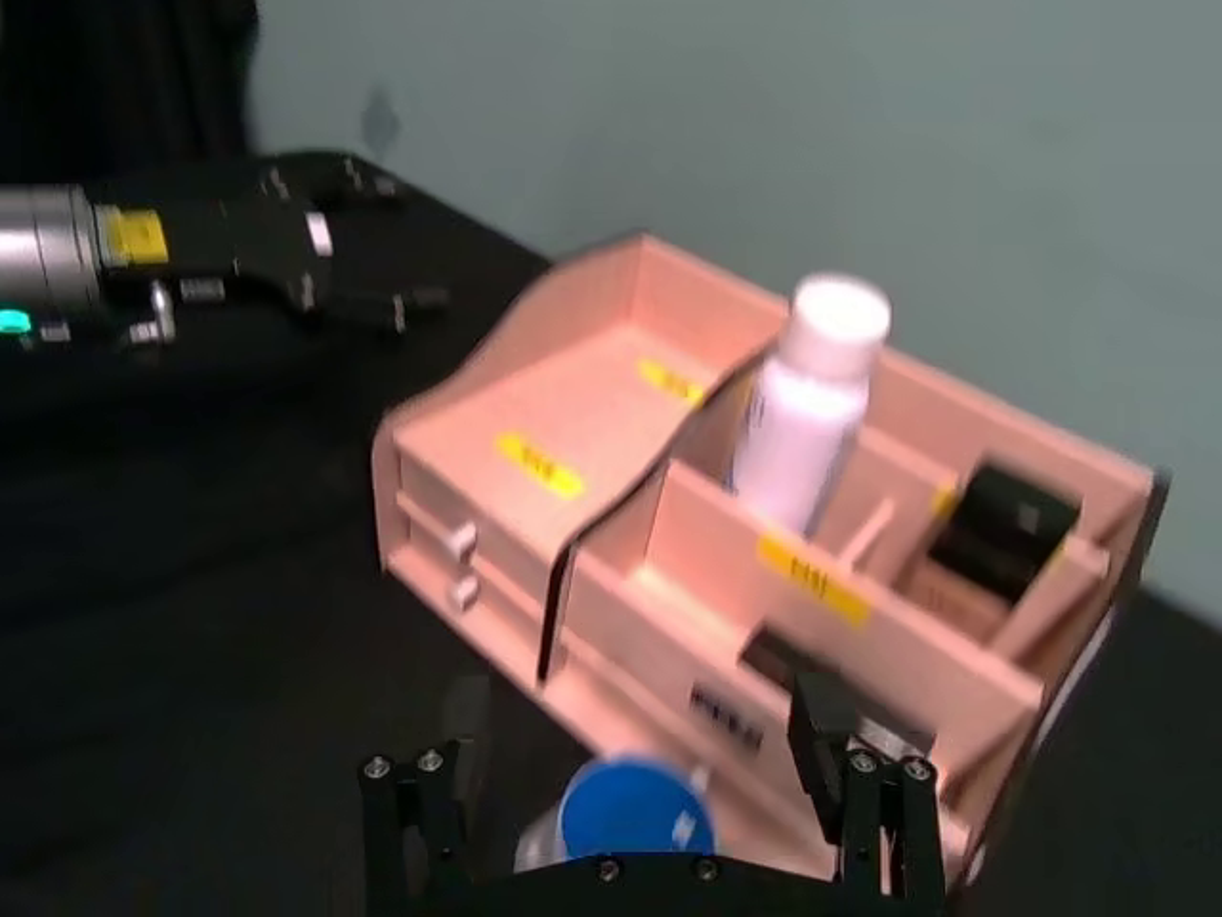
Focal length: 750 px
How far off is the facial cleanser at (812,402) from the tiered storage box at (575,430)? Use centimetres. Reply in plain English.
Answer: The distance is about 12.7 centimetres.
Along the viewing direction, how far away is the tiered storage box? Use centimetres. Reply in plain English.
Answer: Estimated at 36.1 centimetres.
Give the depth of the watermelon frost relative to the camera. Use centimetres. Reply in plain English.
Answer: Depth: 24.9 centimetres.
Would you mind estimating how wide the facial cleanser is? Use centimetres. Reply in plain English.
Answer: About 3.9 centimetres, judging by the image.
